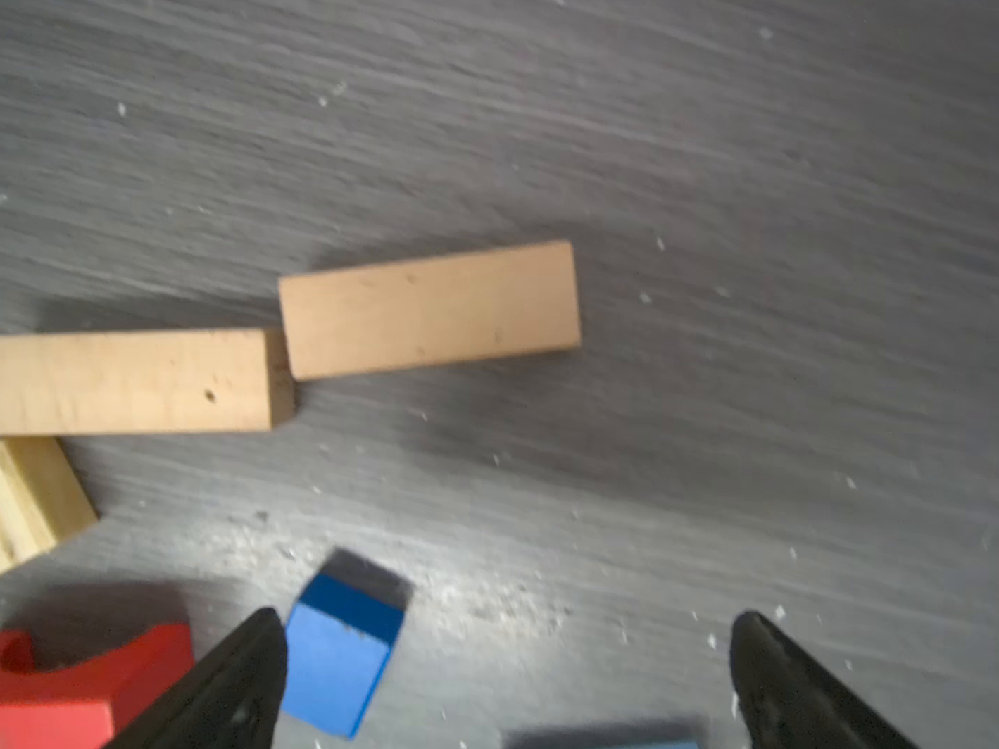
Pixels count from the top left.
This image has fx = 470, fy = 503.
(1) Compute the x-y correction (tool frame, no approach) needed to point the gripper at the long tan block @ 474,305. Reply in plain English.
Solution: Aiming the tool tip at the long tan block @ 474,305 without moving forward requires 0.3 inches left and 1.8 inches up.
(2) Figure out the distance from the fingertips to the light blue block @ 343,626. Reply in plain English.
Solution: Measured at the fingertips, my distance to the light blue block @ 343,626 is 2.3 inches.
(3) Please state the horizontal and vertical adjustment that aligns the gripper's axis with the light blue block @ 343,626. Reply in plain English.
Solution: To line the gripper up with the light blue block @ 343,626 in its own frame, it should move 1.8 inches left and 1.2 inches down.
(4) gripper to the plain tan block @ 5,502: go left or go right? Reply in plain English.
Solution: For alignment with the plain tan block @ 5,502, the direction of travel is left.
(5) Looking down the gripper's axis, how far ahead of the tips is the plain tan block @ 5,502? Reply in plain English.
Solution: Only counting the approach direction, the plain tan block @ 5,502 is forward of the fingertip plane by 1.6 inches.
